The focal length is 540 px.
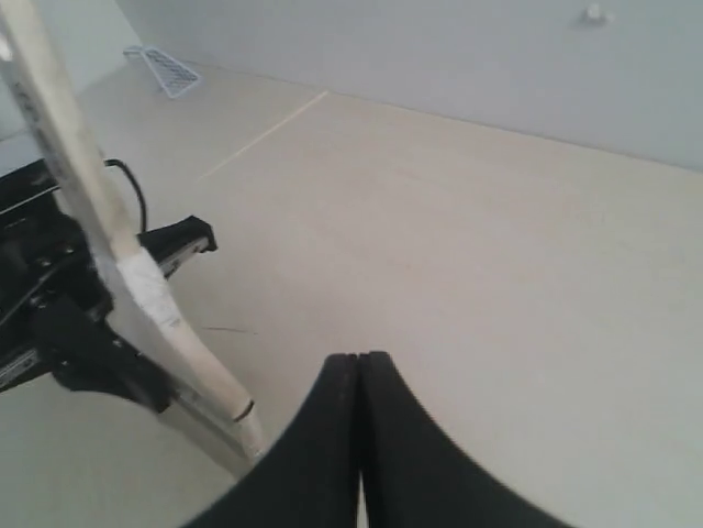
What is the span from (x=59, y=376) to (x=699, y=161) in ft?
1.514

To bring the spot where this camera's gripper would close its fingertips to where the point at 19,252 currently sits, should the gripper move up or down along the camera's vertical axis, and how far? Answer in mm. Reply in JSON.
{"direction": "up", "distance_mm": 29}

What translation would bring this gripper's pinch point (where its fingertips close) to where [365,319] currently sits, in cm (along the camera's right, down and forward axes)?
(1.1, 3.0, 33.2)

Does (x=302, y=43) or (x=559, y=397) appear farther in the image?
(x=302, y=43)

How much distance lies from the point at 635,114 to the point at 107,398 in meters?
0.527

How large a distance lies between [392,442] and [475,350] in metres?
0.315

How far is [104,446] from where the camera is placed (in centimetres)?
46.7

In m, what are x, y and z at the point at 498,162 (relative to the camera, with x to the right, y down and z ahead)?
(0.149, -0.082, 0.546)

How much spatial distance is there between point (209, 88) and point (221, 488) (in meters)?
0.988

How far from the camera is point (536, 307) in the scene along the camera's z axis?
0.390 meters

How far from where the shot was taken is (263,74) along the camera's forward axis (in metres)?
1.101

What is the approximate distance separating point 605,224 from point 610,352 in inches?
4.81

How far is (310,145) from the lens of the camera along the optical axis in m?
0.758

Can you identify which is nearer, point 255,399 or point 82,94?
point 255,399

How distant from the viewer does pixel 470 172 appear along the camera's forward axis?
0.553m

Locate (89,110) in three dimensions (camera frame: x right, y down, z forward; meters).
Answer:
(-0.729, -0.372, 1.530)

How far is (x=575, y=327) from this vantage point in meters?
0.364

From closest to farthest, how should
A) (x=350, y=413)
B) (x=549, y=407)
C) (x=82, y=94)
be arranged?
(x=350, y=413), (x=549, y=407), (x=82, y=94)

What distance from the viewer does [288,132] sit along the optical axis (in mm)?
829

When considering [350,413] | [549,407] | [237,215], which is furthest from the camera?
[237,215]

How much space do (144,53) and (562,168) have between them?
108.8 centimetres

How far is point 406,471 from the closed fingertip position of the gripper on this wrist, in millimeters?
47

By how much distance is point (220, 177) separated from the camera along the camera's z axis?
2.627 ft

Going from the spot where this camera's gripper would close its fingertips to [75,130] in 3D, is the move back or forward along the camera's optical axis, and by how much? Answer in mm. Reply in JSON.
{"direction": "forward", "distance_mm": 80}

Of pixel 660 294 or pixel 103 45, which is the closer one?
pixel 660 294

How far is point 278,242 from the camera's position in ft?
1.967

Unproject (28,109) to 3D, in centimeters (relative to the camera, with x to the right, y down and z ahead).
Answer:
(-11.9, -4.9, 20.1)
